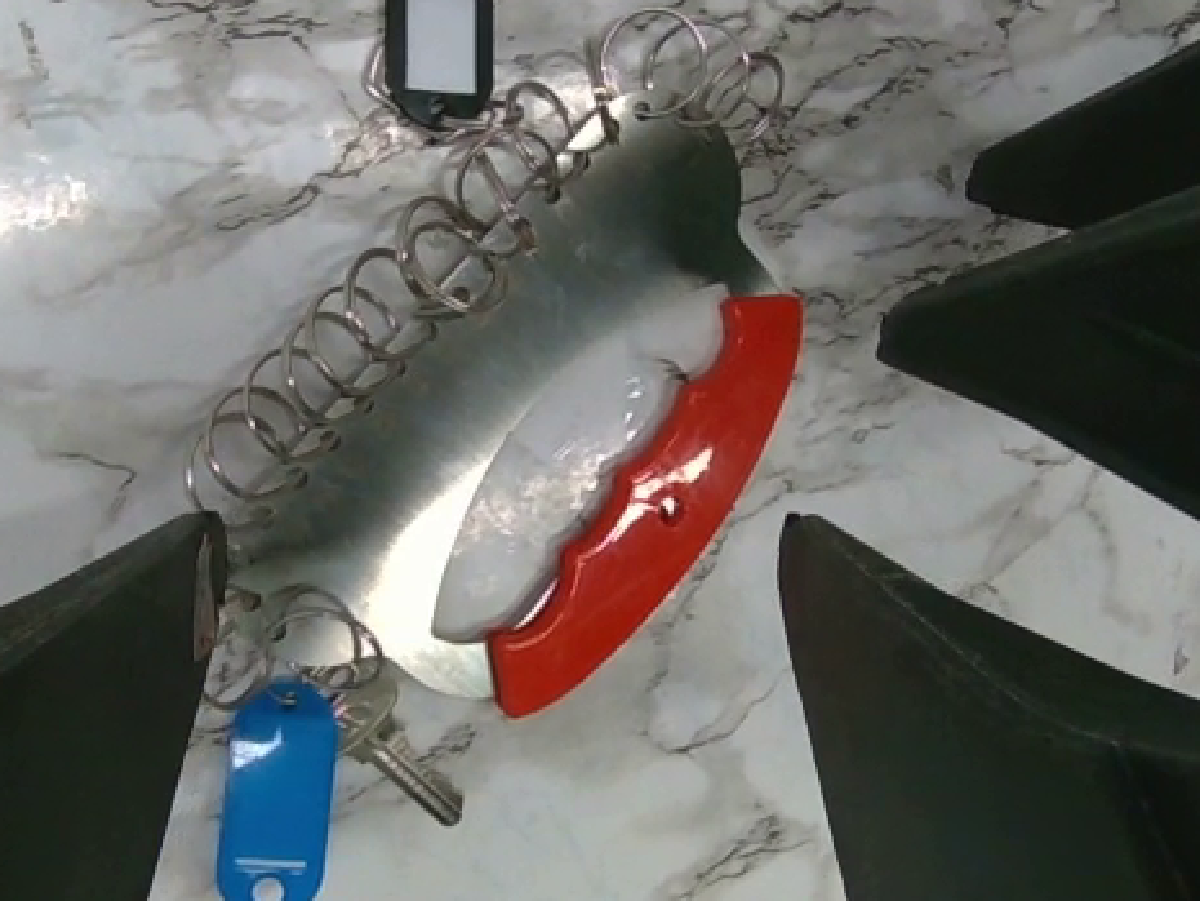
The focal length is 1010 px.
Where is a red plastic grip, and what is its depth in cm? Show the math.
Position in the image: (674, 491)
Edges: (511, 713), (798, 306)
Size in the image = sqrt((798 - 511)^2 + (713 - 306)^2) = 498 px
True size: about 11.6 cm
Distance from the camera = focal length * true size / size in the image = 1010 * 11.6 / 498 = 23.5 cm
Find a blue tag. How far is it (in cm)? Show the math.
Position in the image: (285, 734)
Edges: (226, 796), (329, 808)
Size in the image = sqrt((329 - 226)^2 + (808 - 796)^2) = 104 px
True size: about 2.1 cm
Distance from the camera = focal length * true size / size in the image = 1010 * 2.1 / 104 = 20.4 cm
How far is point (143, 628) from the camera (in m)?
0.119
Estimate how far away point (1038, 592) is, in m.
0.294
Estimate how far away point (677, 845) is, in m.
0.258
